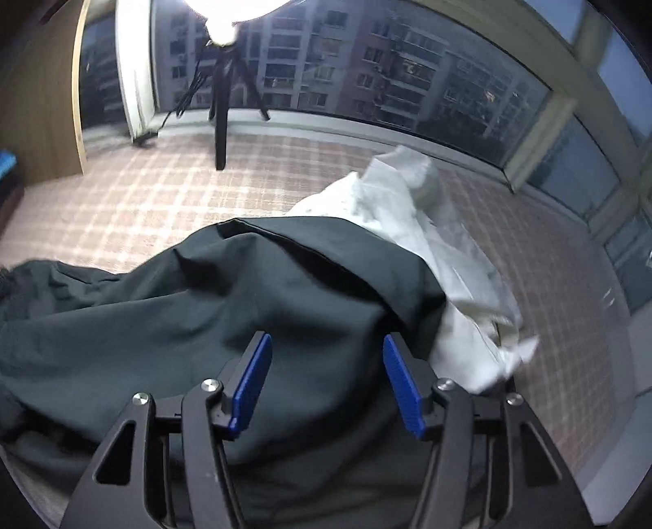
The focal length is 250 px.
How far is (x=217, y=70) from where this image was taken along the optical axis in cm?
22.9

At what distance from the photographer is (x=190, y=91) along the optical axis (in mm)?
261

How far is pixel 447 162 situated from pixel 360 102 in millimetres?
225

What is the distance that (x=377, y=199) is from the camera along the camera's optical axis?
9.97 inches

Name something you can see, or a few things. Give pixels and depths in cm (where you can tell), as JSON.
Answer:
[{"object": "dark trousers", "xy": [244, 301]}, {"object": "white garment", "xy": [440, 252], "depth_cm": 24.9}]

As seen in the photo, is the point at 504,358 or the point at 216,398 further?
the point at 504,358

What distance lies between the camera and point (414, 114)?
0.41 m

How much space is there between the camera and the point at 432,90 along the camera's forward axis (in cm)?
36.4

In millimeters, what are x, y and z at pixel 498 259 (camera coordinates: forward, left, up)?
(325, -267, 19)

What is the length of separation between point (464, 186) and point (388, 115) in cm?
20.6

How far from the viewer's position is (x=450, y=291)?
221mm

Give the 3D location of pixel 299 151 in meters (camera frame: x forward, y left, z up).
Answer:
(0.373, 0.045, 0.195)

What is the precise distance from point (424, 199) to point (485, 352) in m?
0.21

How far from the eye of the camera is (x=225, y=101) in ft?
0.86

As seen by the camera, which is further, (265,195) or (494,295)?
(265,195)

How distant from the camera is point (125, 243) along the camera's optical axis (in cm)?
23.2

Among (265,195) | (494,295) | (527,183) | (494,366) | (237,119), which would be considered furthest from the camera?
(527,183)
